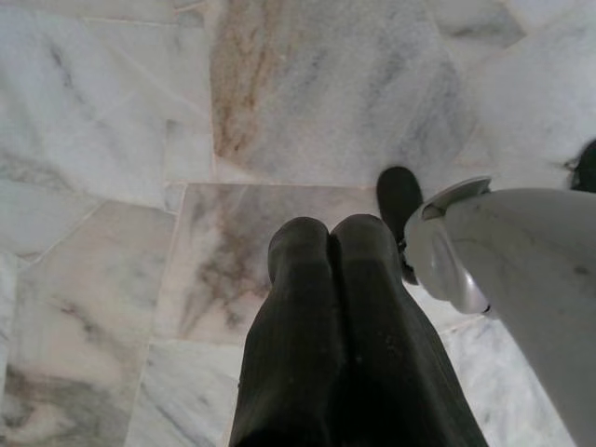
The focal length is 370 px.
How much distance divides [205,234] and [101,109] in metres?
0.285

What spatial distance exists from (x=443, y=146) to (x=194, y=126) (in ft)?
1.357

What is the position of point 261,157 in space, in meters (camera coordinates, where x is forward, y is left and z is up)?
(0.638, 0.065, 0.118)

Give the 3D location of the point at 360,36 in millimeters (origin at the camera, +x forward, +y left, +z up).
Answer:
(573, -94, 294)

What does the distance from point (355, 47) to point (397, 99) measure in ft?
0.336

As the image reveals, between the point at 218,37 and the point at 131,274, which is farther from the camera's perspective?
the point at 131,274

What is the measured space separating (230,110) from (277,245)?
58.4 centimetres

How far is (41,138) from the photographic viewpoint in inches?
27.00

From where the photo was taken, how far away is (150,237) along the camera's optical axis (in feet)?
2.274

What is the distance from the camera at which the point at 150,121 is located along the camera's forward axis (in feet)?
2.129

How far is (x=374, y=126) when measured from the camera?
59.9 cm

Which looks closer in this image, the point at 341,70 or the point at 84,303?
the point at 341,70

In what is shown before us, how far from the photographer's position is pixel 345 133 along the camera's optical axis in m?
0.609

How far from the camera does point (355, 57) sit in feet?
1.906

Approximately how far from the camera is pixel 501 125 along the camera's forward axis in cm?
56.8

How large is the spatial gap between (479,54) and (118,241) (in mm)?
687

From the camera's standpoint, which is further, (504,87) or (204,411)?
(204,411)

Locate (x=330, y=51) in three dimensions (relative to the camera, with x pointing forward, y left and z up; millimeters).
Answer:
(585, -48, 276)

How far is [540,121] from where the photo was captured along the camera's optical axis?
55.9 centimetres

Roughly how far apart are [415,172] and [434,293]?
1.085 ft

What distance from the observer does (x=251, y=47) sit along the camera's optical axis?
60.2 centimetres
